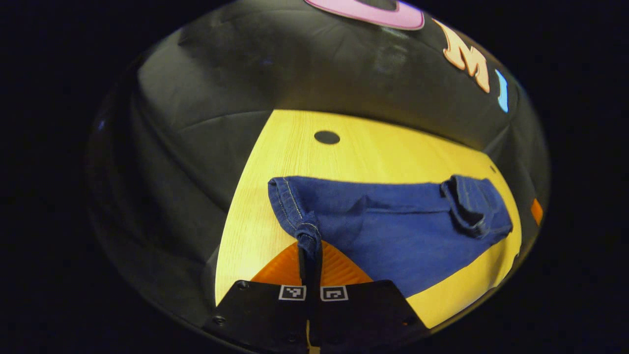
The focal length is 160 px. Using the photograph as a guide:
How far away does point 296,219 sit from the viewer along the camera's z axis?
15.7cm

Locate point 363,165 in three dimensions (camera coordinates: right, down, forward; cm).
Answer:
(8.8, -2.9, 27.1)

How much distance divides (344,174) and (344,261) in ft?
0.556

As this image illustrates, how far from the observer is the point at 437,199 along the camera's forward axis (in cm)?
21.0

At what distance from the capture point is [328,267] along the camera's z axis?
0.093 meters

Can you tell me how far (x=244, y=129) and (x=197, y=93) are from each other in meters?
0.195

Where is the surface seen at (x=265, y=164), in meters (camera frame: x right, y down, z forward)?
(-0.080, -0.029, 0.247)

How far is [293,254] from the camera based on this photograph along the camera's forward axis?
11.0cm

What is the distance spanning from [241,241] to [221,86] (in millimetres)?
390

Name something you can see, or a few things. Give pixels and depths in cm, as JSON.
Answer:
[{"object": "yellow wooden table", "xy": [373, 152], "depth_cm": 30.2}, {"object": "cuffs", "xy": [307, 230], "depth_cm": 13.6}]

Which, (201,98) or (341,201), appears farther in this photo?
(201,98)

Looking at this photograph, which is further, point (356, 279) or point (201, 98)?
point (201, 98)

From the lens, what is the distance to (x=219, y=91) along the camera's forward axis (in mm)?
280

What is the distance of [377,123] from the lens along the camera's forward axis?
0.397 meters

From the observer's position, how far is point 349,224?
0.171 metres

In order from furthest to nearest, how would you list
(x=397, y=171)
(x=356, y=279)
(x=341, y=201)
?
(x=397, y=171) > (x=341, y=201) > (x=356, y=279)

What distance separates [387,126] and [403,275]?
421 millimetres

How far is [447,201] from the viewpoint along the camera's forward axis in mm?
204
